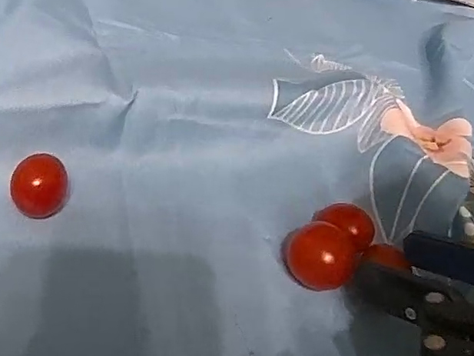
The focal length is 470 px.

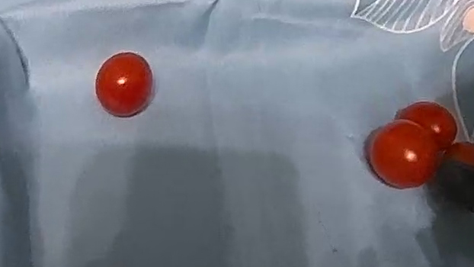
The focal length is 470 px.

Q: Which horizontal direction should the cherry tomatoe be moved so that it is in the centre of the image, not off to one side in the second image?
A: left
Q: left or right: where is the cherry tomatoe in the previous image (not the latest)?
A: right
